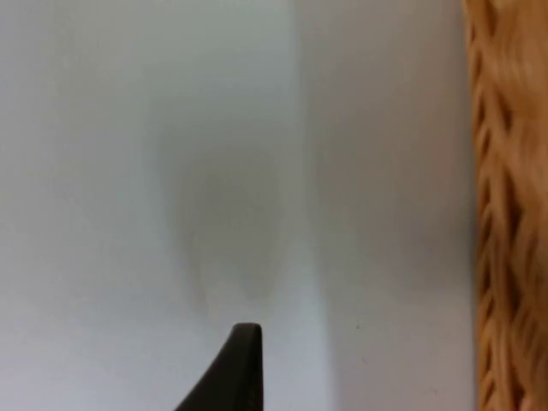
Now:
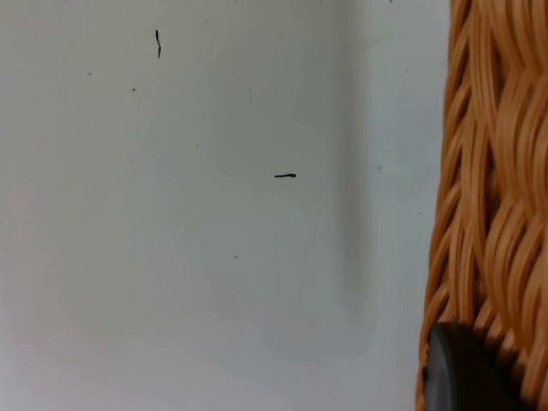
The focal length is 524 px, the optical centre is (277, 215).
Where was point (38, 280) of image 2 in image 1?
out of view
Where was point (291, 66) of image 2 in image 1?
out of view
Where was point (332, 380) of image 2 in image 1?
out of view
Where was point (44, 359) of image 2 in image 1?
out of view
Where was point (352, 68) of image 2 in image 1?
out of view
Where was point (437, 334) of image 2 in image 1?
on the gripper
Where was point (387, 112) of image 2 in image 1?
out of view
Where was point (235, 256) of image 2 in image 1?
out of view
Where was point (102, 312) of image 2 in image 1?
out of view
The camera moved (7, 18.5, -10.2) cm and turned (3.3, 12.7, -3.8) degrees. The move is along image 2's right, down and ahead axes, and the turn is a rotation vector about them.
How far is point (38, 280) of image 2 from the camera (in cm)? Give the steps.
Same point in image 1: out of view, so can't triangulate
Depth by eye ≈ 26.3 cm
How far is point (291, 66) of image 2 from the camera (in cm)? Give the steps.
Same point in image 1: out of view, so can't triangulate
Depth by eye ≈ 30.9 cm
